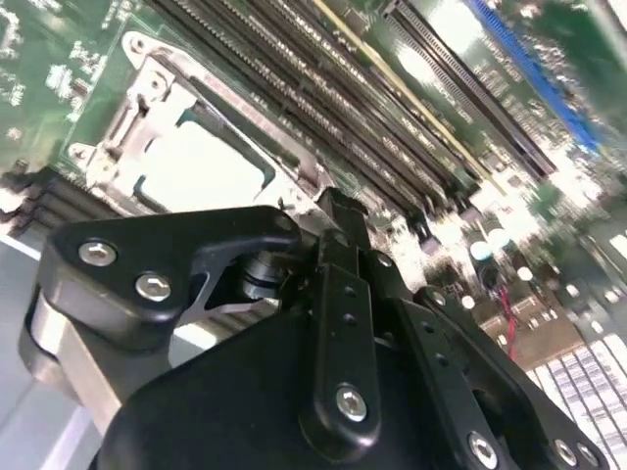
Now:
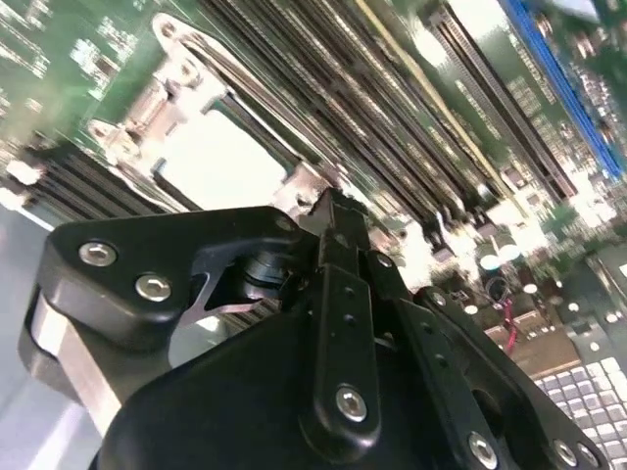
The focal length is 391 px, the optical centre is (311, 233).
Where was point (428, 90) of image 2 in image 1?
[394, 80]
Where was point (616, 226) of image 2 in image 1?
[604, 203]
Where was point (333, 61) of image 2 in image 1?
[299, 62]
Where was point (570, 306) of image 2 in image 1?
[568, 289]
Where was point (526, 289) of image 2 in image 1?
[522, 276]
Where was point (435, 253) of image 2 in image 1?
[422, 245]
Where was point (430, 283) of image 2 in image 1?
[424, 279]
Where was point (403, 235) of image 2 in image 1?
[390, 231]
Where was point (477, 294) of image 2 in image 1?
[473, 286]
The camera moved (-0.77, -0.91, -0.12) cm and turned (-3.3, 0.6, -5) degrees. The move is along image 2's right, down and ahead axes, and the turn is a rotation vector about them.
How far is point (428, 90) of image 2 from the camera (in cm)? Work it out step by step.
In image 1: (394, 80)
Lens distortion: small
Corrected for the turn = (394, 80) rotated by (3.3, -0.6, 5) degrees = (406, 62)
Shift in y = 62 - 90 = -28 px
Pixels from centre = 62 - 233 = -171 px
Depth = (focal length × move down - pixels from centre × move ahead) / shift = (391 × (-0.91) - (-171) × (-0.12)) / (-28) = (-355.81 - 20.52) / (-28) = -376.33 / (-28) = 13.4 cm
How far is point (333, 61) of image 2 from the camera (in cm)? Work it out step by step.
In image 1: (299, 62)
Lens distortion: small
Corrected for the turn = (299, 62) rotated by (3.3, -0.6, 5) degrees = (311, 34)
Shift in y = 34 - 61 = -27 px
Pixels from centre = 34 - 233 = -199 px
Depth = (focal length × move down - pixels from centre × move ahead) / shift = (391 × (-0.91) - (-199) × (-0.12)) / (-27) = (-355.81 - 23.88) / (-27) = -379.69 / (-27) = 14.1 cm
